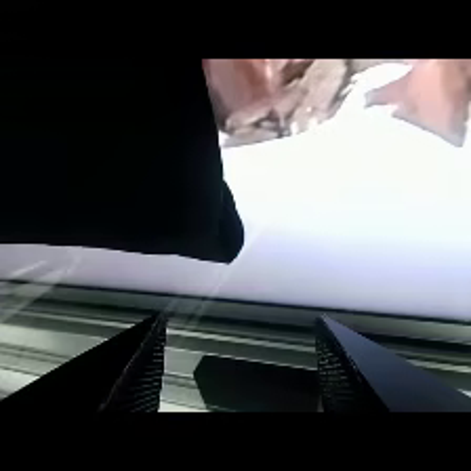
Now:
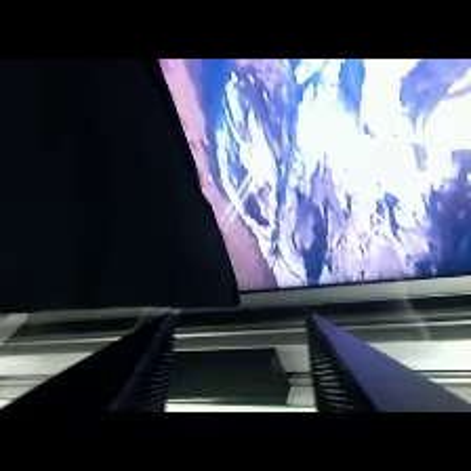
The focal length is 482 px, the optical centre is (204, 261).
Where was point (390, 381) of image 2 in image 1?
on the gripper
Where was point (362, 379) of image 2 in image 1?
on the gripper
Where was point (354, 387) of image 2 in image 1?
on the gripper
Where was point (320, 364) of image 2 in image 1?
on the gripper
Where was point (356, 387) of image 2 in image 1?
on the gripper
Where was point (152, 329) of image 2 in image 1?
on the gripper
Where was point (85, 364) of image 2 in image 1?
on the gripper
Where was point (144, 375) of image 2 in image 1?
on the gripper
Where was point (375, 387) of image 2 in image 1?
on the gripper
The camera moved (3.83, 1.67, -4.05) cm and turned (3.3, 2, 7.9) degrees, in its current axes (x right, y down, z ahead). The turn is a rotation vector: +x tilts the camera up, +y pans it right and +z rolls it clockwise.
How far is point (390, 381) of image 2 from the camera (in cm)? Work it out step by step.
Same point in image 1: it moves with the camera, so can't triangulate
Estimated depth: about 11.7 cm
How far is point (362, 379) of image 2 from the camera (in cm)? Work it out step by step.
Same point in image 1: it moves with the camera, so can't triangulate
Estimated depth: about 12.5 cm
